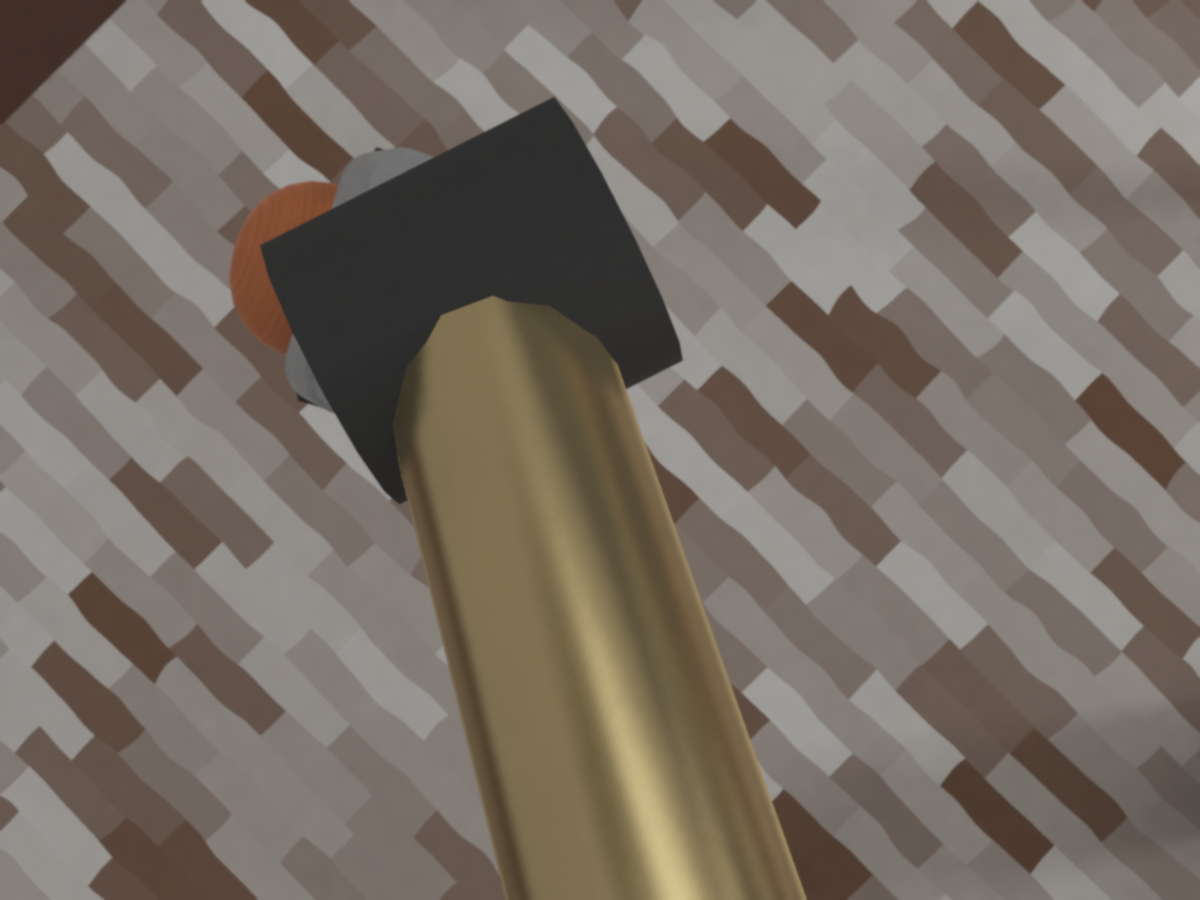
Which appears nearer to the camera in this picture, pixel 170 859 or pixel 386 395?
pixel 386 395

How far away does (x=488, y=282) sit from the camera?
1.372ft

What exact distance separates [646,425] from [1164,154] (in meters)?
0.309

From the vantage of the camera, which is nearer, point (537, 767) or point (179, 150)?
point (537, 767)

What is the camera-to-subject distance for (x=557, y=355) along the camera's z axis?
411mm

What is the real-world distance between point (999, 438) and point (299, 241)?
1.696ft

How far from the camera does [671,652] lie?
14.37 inches

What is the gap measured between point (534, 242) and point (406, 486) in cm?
7.1

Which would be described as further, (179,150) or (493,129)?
(179,150)

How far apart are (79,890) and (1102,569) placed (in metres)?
0.561

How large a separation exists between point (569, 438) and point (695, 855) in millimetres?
108

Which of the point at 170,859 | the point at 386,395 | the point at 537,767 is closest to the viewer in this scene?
the point at 537,767

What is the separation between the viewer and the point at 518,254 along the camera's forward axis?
418mm

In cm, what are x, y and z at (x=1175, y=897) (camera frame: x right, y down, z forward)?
(30.0, 23.3, 85.1)

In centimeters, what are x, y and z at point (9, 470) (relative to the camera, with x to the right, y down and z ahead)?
(-31.1, 1.1, 85.9)

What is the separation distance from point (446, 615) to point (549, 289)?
0.089 meters

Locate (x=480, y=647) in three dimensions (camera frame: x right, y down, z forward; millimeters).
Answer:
(-27, 45, 373)

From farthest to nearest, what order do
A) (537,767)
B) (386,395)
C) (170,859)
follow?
(170,859) > (386,395) > (537,767)

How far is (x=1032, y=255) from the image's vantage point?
86.2 centimetres

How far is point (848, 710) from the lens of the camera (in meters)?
0.854

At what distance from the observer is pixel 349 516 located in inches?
33.79

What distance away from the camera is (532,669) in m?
0.361

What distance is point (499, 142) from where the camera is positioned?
434 mm
